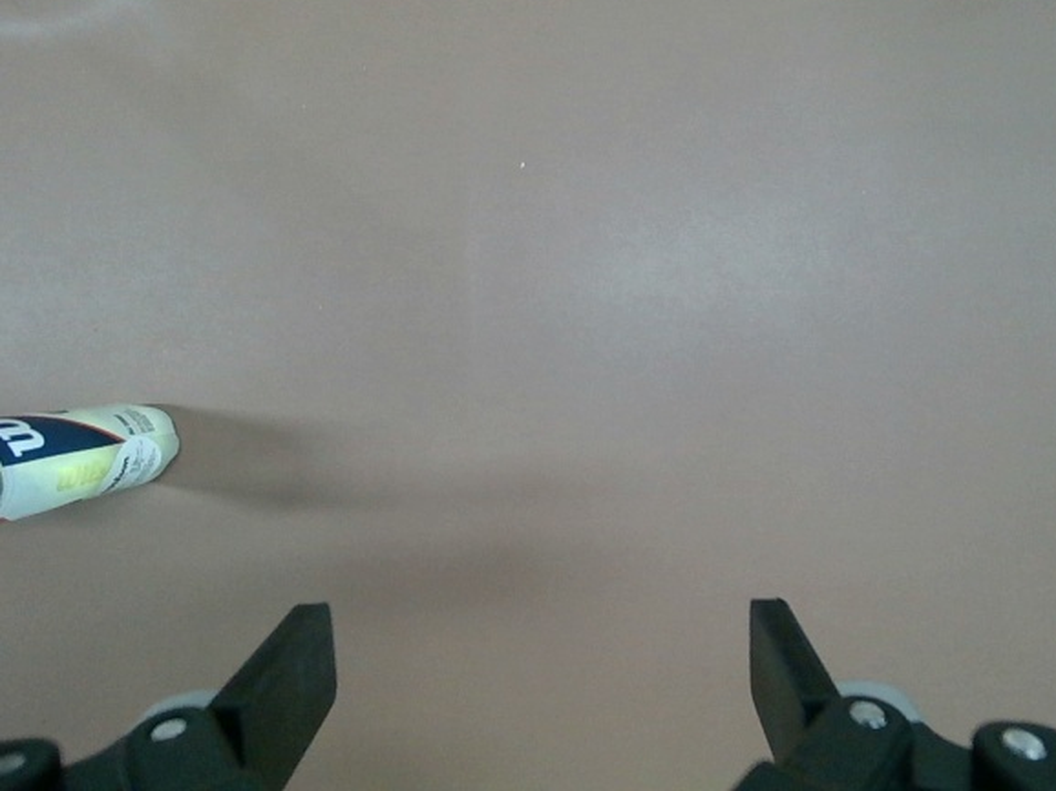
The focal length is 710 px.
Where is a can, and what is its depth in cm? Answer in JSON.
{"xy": [63, 457], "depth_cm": 50.6}
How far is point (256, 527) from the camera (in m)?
0.650
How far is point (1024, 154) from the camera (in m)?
0.640
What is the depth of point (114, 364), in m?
0.649
